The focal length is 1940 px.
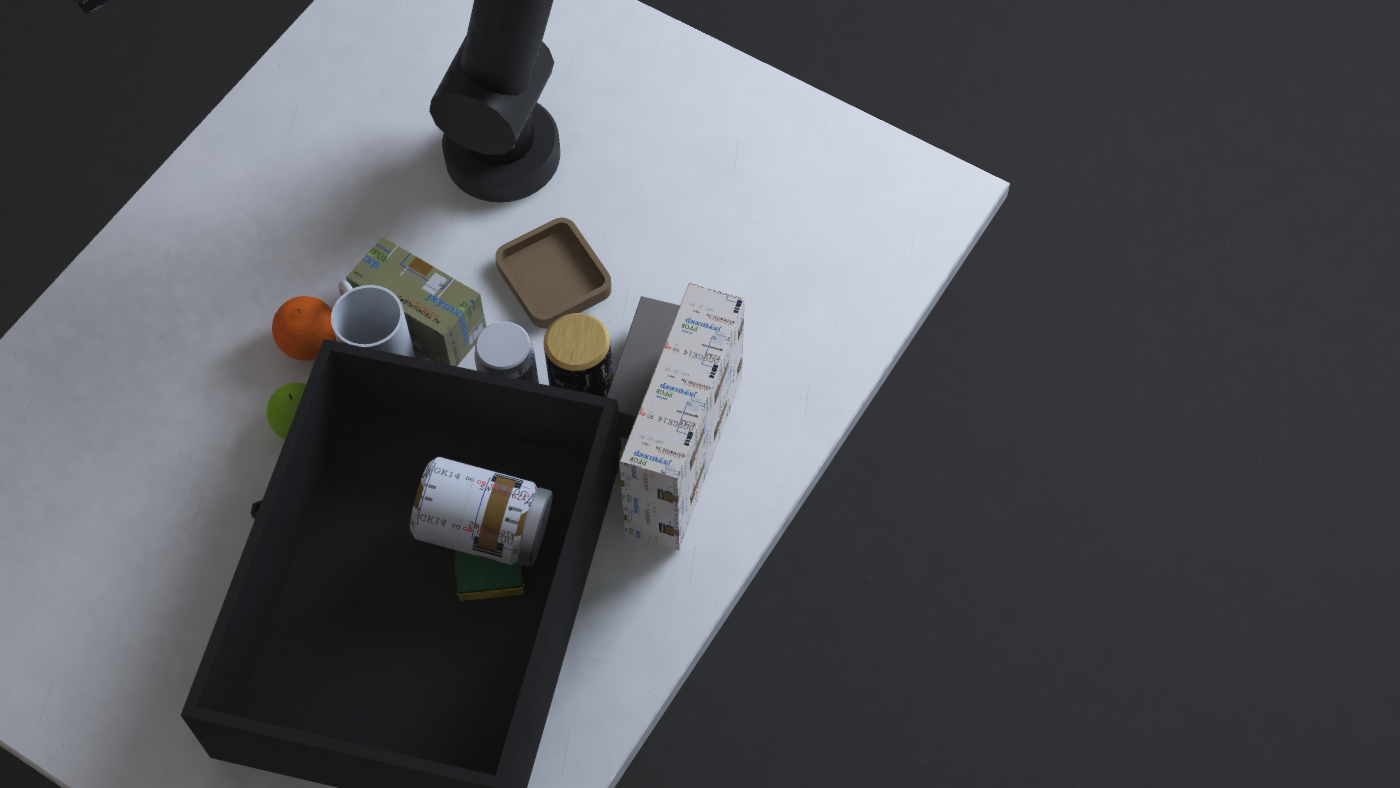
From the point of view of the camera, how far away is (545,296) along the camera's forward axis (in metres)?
2.084

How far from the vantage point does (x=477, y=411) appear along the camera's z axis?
196.0cm

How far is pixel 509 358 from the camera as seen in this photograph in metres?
1.929

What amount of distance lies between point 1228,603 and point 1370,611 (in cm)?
20.9

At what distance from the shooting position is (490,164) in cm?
212.8

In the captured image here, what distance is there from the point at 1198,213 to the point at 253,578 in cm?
193.6

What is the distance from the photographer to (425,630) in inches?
74.81

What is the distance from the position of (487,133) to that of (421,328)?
221mm

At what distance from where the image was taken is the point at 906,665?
2847mm

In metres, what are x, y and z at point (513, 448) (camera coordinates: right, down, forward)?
(-0.191, 0.056, 1.996)

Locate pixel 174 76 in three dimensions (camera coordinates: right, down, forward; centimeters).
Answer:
(-91.1, -55.0, 337.0)

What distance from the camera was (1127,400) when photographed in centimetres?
305.9

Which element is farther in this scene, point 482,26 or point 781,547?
point 781,547

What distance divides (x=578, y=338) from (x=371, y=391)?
0.227 m

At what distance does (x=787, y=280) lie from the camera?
2097 millimetres

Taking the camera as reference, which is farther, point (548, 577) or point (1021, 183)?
point (1021, 183)

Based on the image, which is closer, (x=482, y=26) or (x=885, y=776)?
(x=482, y=26)
